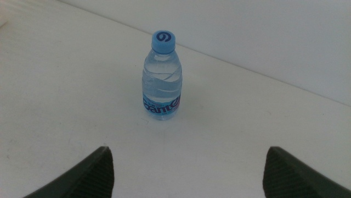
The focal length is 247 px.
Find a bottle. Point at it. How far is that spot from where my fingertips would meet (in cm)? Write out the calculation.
Where the fingertips would meet: pixel (187, 167), depth ≈ 11.9 cm
Bottle: pixel (162, 77), depth ≈ 36.2 cm
Forward = object depth − fingertip depth = 36.2 − 11.9 = 24.3 cm
Right of the fingertips ≈ -2.0 cm
Down from the fingertips ≈ -6.5 cm
Total distance = √(forward² + right² + down²) = √(24.3² + (-2.0)² + (-6.5)²) = 25.2 cm
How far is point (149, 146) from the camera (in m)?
0.412
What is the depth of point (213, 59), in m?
0.559
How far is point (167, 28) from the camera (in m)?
0.548
